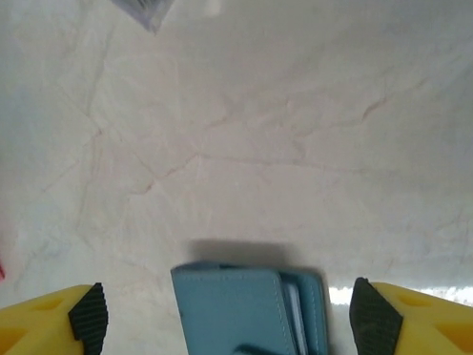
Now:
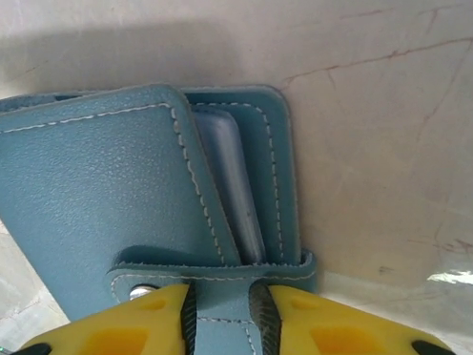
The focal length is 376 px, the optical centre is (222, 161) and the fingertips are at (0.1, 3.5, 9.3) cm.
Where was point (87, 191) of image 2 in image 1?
[230, 312]
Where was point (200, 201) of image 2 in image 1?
[281, 324]
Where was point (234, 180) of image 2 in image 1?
[296, 315]
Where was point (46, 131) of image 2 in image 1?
[220, 281]
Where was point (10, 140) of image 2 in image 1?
[204, 284]
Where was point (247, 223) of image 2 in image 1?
[301, 338]
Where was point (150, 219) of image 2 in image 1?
[256, 329]
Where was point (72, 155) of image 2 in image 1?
[230, 294]
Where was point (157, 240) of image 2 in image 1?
[259, 341]
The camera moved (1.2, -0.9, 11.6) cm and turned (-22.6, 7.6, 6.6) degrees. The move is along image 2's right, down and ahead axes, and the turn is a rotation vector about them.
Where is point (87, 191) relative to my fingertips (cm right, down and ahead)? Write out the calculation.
In image 1: (230, 312)
Lens distortion: small
Without the rotation = (230, 312) rotated by (22.6, -7.6, -6.6) degrees = (189, 158)
Shift in x = 189 - 87 = 102 px
Pixels from centre = 189 - 222 = -33 px
Depth = (focal length * move right - pixels from centre * move ahead) / shift = (376 * 1.2 - (-33) * 11.6) / 102 = (451.2 - (-382.8)) / 102 = 834 / 102 = 8.2 cm
Right of the camera = (x - centre x) * depth / focal length = (87 - 222) * 8.2 / 376 = -2.9 cm
Down from the camera = (y - centre y) * depth / focal length = (191 - 161) * 8.2 / 376 = 0.7 cm
From the fingertips = (right, down, depth) - fingertips = (-2.9, 0.7, 8.2) - (0.1, 3.5, 9.3) = (-3.0, -2.8, -1.1) cm
Between the fingers? no
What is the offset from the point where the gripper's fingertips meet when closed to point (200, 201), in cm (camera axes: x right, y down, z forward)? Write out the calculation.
In image 1: (281, 324)
Lens distortion: small
Without the rotation = (281, 324) rotated by (22.6, -7.6, -6.6) degrees = (236, 161)
Shift in y = 161 - 201 = -40 px
Pixels from centre = 161 - 161 = 0 px
Depth = (focal length * move down - pixels from centre * move ahead) / shift = (376 * (-0.9) - 0 * 11.6) / (-40) = (-338.4 - 0) / (-40) = -338.4 / (-40) = 8.5 cm
Right of the camera = (x - centre x) * depth / focal length = (200 - 222) * 8.5 / 376 = -0.5 cm
Down from the camera = (y - centre y) * depth / focal length = (201 - 161) * 8.5 / 376 = 0.9 cm
From the fingertips = (right, down, depth) - fingertips = (-0.5, 0.9, 8.5) - (0.1, 3.5, 9.3) = (-0.6, -2.6, -0.8) cm
Between the fingers? no
